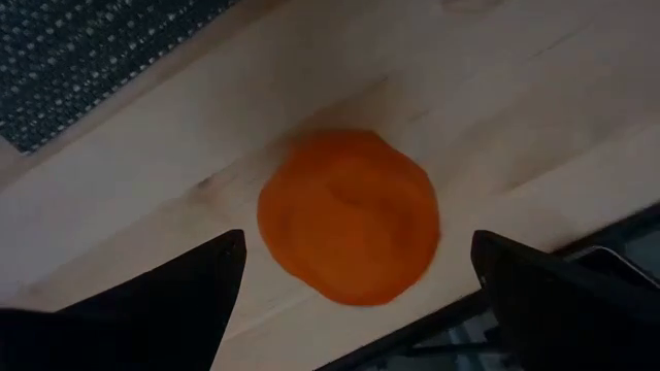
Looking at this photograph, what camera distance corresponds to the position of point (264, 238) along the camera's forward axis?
134 mm

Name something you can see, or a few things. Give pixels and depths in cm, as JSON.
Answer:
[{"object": "orange", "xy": [350, 215], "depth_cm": 11.2}]

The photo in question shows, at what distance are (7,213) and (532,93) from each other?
0.879ft

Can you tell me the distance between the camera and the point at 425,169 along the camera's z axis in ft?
0.58

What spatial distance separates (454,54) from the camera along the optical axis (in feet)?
0.51

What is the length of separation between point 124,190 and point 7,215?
5.9 cm

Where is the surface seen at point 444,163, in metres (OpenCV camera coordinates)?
(0.059, -0.013, 0.176)

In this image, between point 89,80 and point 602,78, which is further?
point 602,78

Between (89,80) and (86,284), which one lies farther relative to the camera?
(86,284)

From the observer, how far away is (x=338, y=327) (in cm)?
21.8

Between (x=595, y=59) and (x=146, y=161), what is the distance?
0.734 feet

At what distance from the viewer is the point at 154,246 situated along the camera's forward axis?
0.18 metres

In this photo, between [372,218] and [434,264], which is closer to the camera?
[372,218]

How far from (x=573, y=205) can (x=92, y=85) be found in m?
0.26

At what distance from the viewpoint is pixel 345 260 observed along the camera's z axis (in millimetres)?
117

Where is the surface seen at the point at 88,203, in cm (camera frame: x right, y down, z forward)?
(-12.3, 0.7, 16.6)

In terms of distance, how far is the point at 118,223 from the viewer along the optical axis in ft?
0.56

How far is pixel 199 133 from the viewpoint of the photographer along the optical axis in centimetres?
15.7
